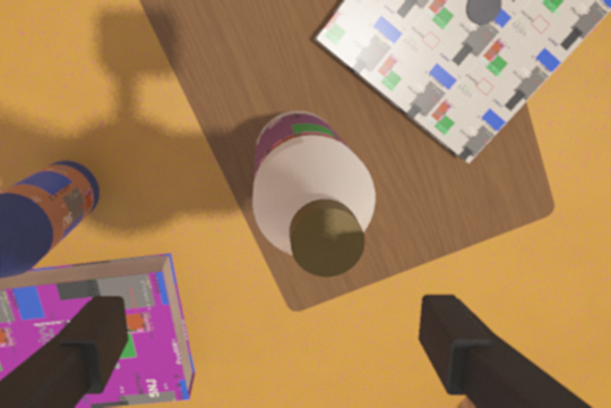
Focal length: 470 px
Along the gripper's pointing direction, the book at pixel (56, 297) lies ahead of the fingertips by 201 mm.
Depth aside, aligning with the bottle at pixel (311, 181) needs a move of 19 mm to the right and 20 mm up.
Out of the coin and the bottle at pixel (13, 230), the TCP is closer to the bottle.
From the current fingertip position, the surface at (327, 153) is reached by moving 28 mm to the right, 30 mm up and 103 mm forward.
